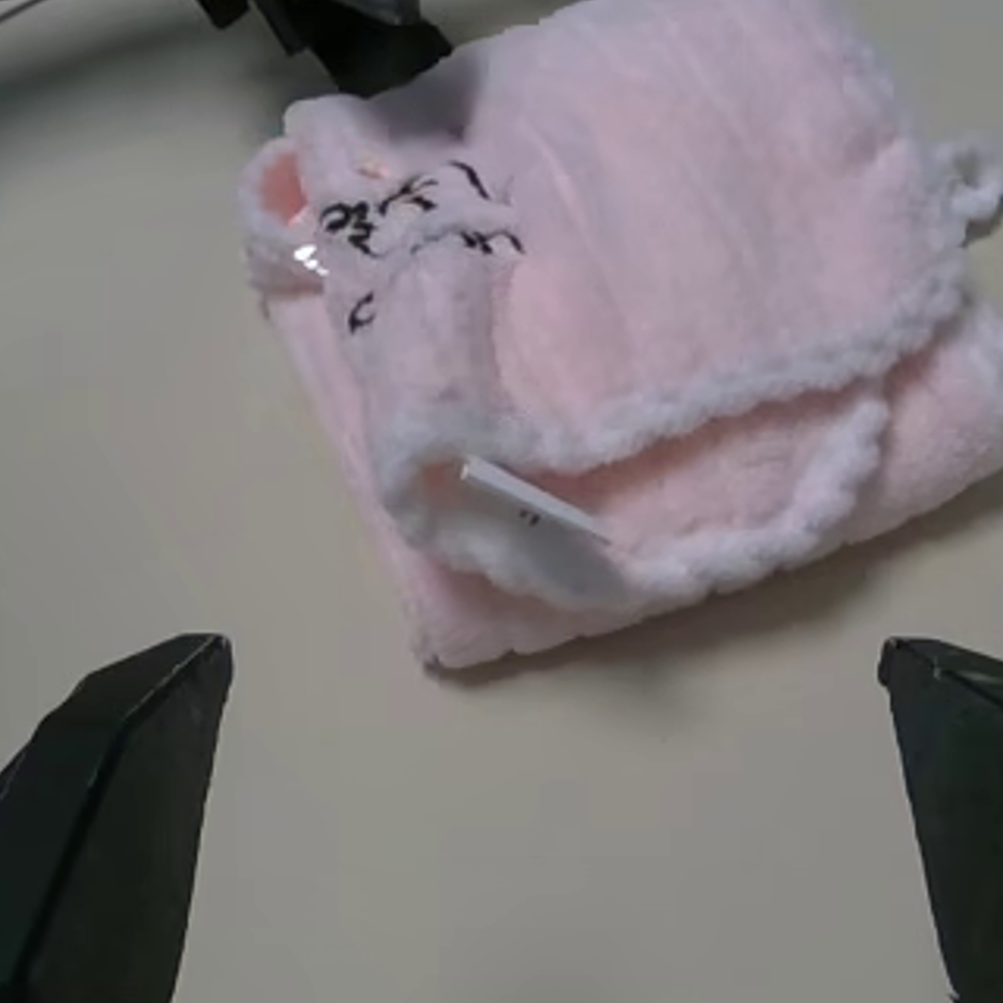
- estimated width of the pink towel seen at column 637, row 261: 16.7 centimeters
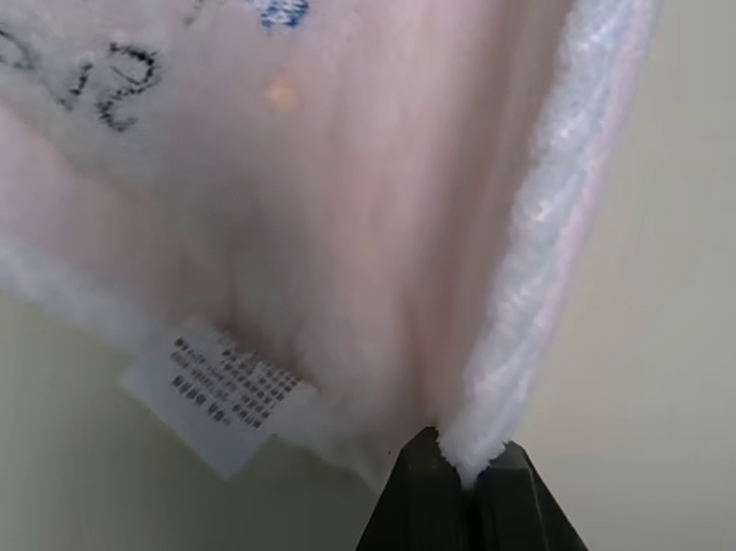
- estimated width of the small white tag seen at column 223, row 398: 2.7 centimeters
